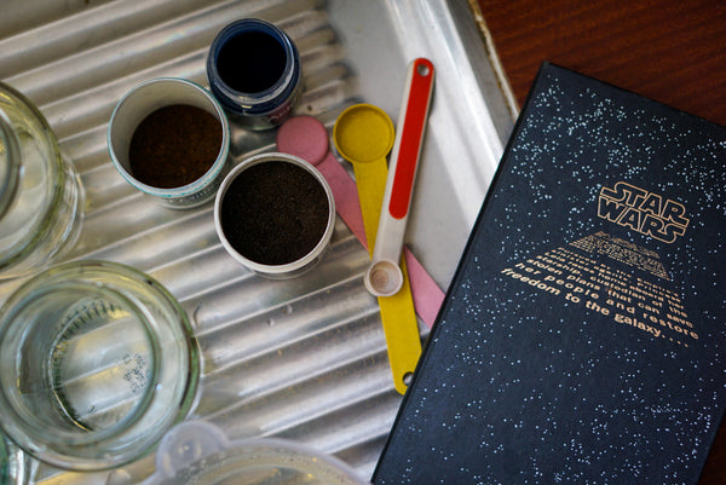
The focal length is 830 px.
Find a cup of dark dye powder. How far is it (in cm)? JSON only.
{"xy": [171, 142], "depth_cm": 34.8}
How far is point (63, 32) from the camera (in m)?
0.353
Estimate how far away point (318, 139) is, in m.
0.358
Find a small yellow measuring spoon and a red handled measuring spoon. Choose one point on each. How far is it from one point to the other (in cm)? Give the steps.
Small yellow measuring spoon: at (372, 177), depth ≈ 36.1 cm
Red handled measuring spoon: at (399, 182), depth ≈ 35.4 cm
Gap in the image plane ≈ 1.2 cm
Depth gap = 36.1 - 35.4 = 0.7 cm
Total distance = √(gap in the image plane² + depth gap²) = √(1.2² + 0.7²) = 1.4 cm
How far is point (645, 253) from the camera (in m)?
0.332
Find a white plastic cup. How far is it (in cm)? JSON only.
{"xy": [144, 109], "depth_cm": 34.6}
